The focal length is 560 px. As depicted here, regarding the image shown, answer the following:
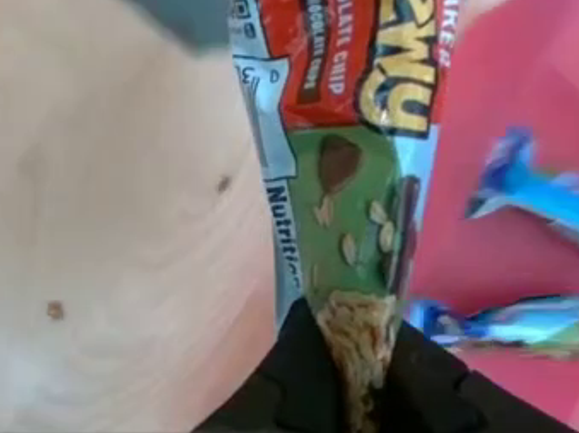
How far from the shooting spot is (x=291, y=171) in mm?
80

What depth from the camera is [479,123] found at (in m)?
0.23

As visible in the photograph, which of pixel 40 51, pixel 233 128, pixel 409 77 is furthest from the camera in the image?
pixel 233 128

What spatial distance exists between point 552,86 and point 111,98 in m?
0.18

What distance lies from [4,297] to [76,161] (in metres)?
0.05

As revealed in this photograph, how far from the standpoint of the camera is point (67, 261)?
187 millimetres

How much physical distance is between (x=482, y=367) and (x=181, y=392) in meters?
0.14

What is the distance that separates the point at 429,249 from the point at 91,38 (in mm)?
152

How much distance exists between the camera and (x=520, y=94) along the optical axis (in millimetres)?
234

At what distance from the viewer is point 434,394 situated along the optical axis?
0.218 ft

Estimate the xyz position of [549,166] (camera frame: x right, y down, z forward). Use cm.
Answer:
(11.5, -2.2, 24.5)

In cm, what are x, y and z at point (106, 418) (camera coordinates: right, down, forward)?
(-6.7, 7.5, 20.1)

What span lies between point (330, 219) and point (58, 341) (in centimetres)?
14.9

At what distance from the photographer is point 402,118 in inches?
2.88

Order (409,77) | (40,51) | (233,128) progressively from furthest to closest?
(233,128) → (40,51) → (409,77)

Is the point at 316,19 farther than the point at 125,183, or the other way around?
the point at 125,183

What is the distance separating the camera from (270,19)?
0.08 meters

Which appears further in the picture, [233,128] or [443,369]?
[233,128]

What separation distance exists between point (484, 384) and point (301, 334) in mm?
28

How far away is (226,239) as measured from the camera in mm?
204

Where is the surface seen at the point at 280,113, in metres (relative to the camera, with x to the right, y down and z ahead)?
(-0.001, -0.015, 0.080)

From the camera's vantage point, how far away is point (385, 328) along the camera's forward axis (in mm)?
77

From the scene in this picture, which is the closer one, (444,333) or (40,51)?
(40,51)
